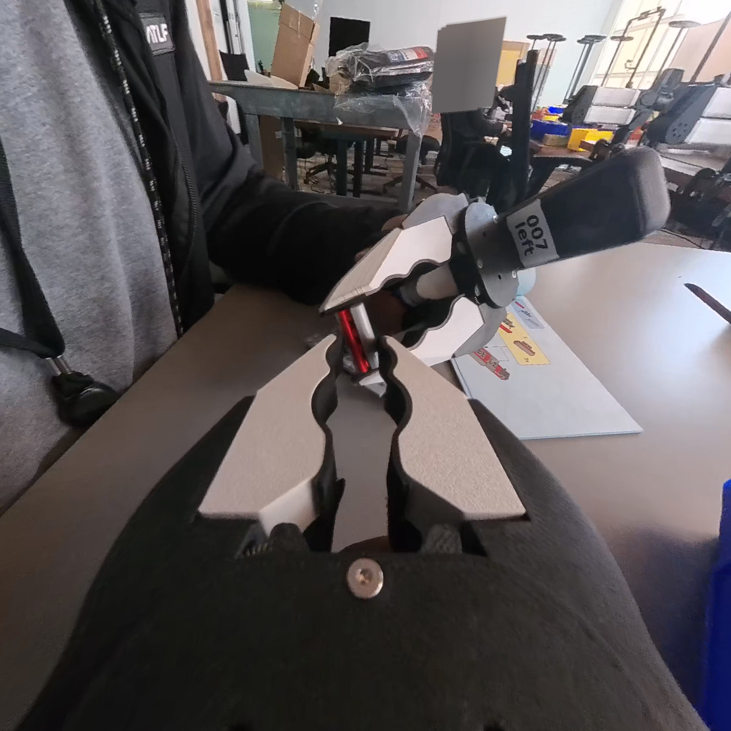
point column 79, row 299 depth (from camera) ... 20 cm
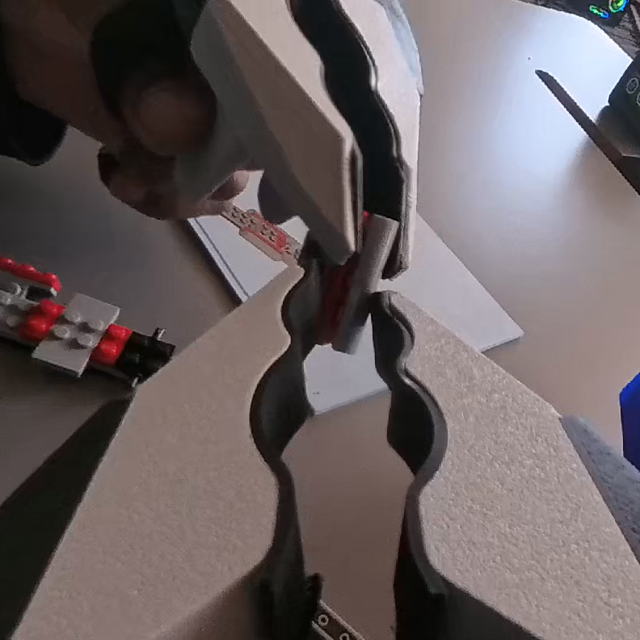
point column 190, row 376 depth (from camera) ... 10 cm
